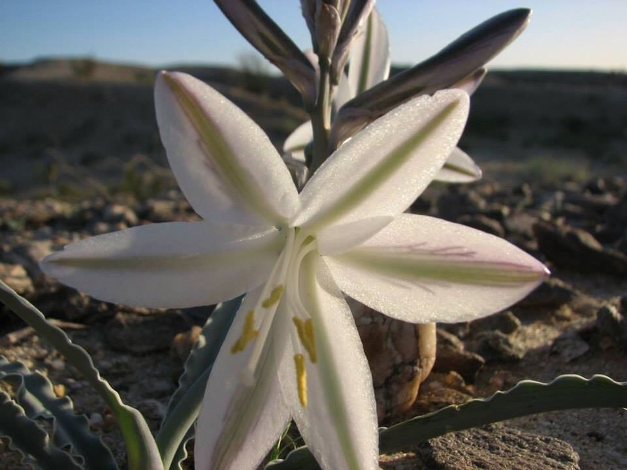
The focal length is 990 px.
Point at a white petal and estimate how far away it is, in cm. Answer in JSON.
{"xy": [168, 262], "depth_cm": 21.8}
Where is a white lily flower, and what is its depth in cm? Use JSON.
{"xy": [371, 76], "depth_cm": 33.3}
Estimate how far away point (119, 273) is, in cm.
21.6
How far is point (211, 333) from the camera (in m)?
0.271
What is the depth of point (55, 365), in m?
0.333
